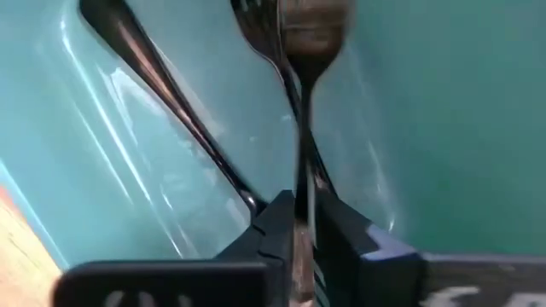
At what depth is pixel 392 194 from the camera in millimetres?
141

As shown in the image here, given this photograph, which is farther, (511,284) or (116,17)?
(116,17)

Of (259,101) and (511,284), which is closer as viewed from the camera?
(511,284)

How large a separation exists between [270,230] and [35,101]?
121 mm

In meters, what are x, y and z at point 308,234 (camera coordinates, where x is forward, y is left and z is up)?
(0.096, -0.010, -0.028)

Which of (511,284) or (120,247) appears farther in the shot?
(120,247)

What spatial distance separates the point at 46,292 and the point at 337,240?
0.146 metres

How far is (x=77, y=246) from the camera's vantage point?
0.130m

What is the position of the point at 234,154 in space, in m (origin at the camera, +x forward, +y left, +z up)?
(0.131, 0.021, -0.001)

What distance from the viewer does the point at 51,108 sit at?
0.390 feet

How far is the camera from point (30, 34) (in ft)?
0.358

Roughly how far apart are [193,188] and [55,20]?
0.088 metres

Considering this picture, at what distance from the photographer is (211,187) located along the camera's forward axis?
0.133 meters

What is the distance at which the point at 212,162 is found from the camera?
131mm

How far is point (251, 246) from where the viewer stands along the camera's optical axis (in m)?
0.062

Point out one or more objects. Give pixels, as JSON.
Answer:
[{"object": "black-handled fork", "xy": [304, 51]}]

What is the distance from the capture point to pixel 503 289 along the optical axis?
1.38 inches

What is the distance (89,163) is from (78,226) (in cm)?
3.1
